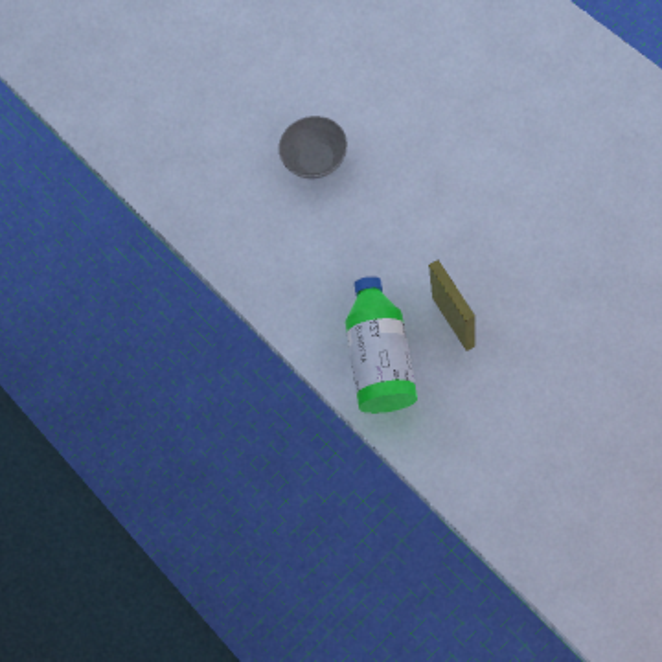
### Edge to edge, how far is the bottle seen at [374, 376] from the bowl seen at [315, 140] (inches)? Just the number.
5.6

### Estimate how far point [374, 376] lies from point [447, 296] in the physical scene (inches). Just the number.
4.4

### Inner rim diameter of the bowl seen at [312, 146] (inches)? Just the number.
3.0

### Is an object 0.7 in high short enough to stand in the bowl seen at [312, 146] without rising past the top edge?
yes

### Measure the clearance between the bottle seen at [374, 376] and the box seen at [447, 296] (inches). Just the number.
1.6

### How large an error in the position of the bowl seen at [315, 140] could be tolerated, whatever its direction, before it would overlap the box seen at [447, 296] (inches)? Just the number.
7.3

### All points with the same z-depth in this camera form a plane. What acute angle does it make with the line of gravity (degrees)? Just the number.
68

